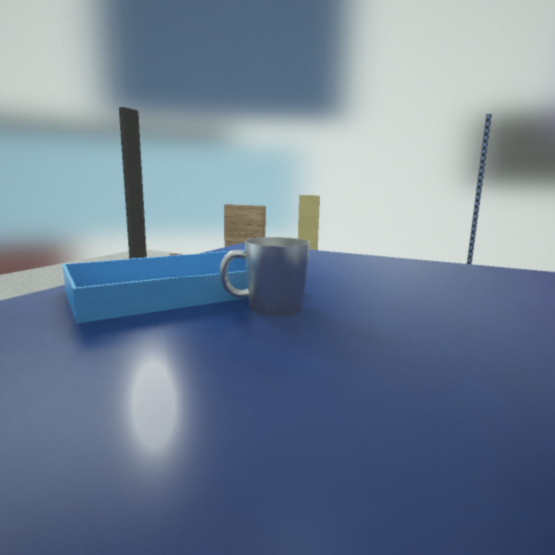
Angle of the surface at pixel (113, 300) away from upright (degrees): 0 deg
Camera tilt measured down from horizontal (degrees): 13 deg
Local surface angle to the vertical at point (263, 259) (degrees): 3 deg
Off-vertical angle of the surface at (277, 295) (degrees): 5 deg
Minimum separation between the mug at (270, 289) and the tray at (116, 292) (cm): 2 cm
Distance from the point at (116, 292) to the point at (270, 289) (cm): 19 cm
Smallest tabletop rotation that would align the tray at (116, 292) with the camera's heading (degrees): 58 deg
